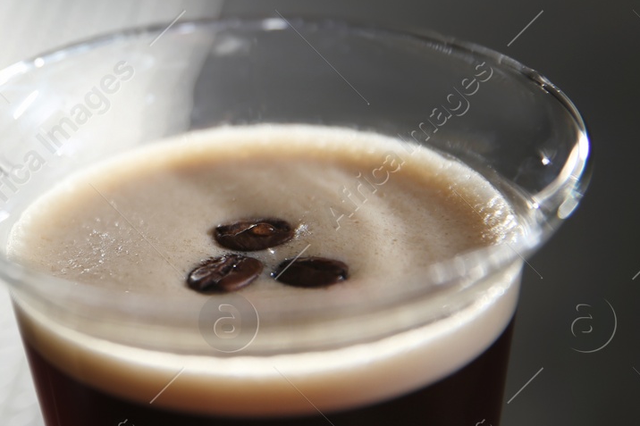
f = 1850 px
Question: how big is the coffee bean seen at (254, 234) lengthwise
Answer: 1.1 cm

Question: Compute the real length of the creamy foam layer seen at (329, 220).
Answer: 6.9 cm

